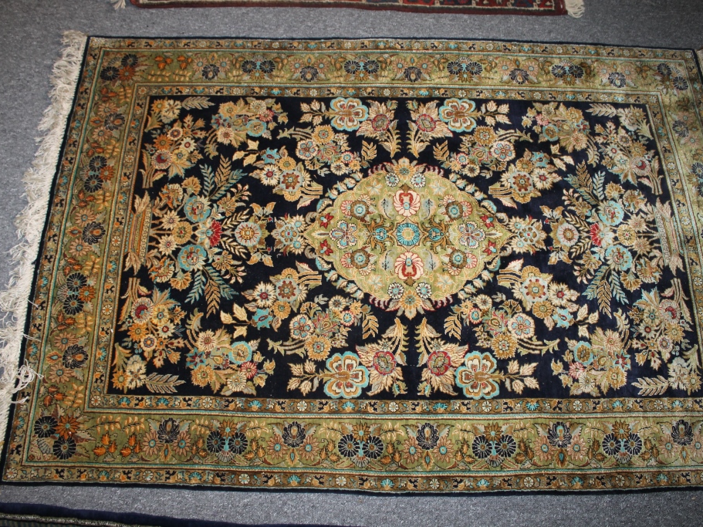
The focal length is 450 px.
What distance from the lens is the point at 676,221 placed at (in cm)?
134

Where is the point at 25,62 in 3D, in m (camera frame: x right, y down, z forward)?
(-1.07, -0.66, 1.49)

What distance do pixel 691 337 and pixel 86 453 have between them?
5.57 ft

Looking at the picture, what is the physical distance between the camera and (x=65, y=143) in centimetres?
140

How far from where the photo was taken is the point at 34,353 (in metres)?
1.25

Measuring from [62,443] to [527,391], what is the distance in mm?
1246

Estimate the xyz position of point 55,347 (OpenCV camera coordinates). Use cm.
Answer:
(-81, 23, 125)

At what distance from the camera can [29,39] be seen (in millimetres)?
1513

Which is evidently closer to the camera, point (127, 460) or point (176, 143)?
point (127, 460)

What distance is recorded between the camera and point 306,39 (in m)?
1.48

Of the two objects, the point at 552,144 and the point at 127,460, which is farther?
the point at 552,144

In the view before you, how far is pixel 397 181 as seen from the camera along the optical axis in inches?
53.4

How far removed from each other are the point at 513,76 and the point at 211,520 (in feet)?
5.19

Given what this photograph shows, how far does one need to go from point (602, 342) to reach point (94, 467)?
55.6 inches

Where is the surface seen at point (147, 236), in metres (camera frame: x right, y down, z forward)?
(-0.59, -0.08, 1.32)

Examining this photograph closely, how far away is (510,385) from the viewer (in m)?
1.21

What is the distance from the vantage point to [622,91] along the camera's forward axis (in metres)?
1.44

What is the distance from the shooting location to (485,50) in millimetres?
1462

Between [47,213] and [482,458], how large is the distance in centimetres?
142

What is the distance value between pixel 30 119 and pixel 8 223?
34 centimetres

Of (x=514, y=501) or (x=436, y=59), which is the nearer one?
(x=514, y=501)
